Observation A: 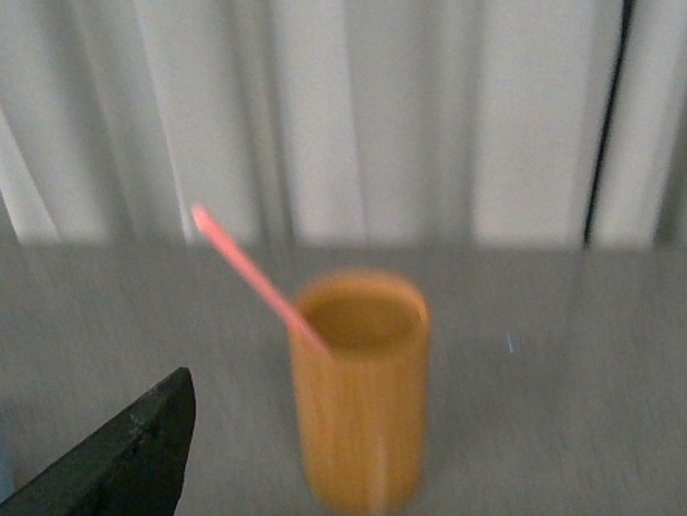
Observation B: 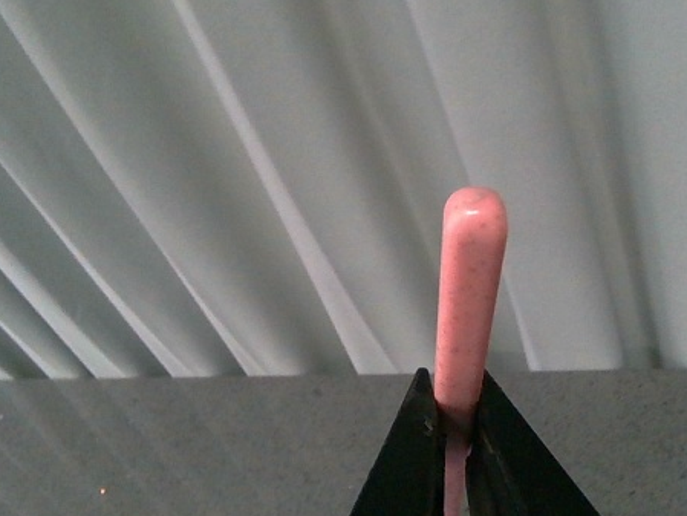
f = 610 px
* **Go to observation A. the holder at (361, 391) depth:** 12.4 inches.
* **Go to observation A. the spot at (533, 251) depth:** 24.5 inches.
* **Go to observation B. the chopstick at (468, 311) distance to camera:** 3.1 inches.
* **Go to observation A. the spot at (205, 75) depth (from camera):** 22.4 inches.
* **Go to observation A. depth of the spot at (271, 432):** 17.3 inches.
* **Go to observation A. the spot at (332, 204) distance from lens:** 24.9 inches.
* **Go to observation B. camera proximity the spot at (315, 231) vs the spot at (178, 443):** The spot at (315, 231).
